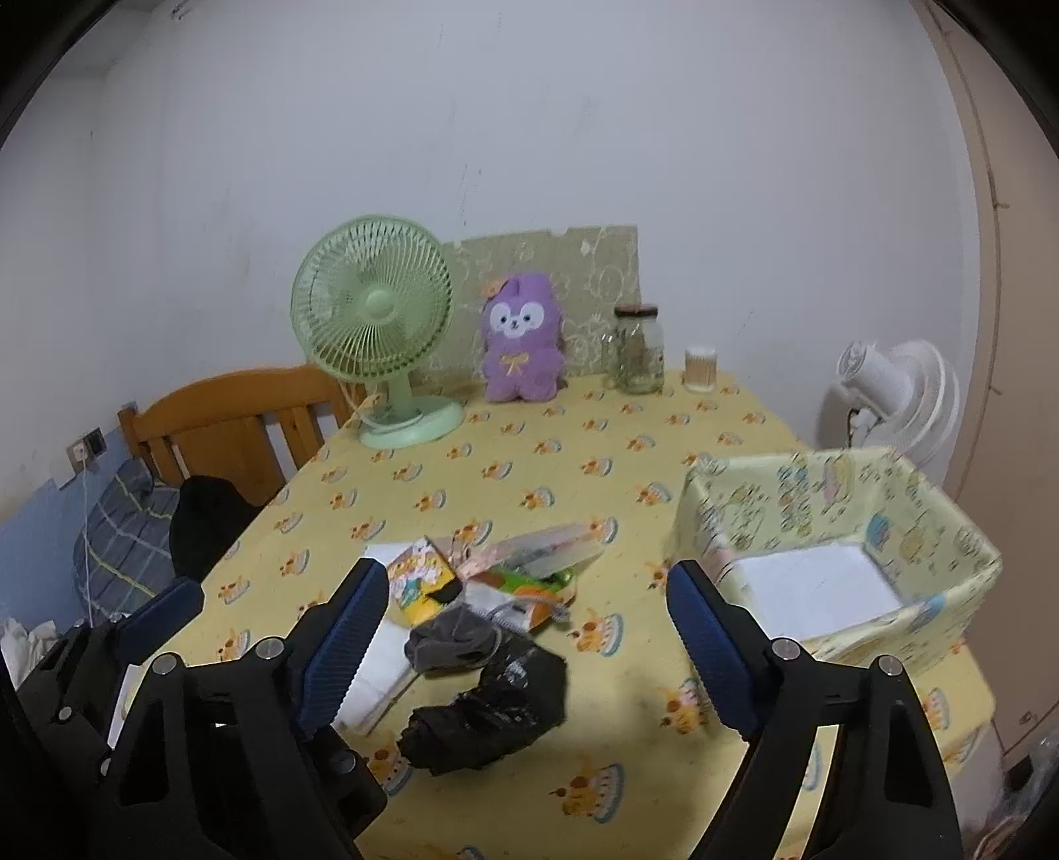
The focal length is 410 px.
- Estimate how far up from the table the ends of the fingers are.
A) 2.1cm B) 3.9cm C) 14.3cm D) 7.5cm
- C) 14.3cm
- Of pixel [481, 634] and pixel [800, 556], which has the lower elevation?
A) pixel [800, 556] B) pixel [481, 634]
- A) pixel [800, 556]
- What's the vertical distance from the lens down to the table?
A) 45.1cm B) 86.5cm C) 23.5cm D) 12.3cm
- C) 23.5cm
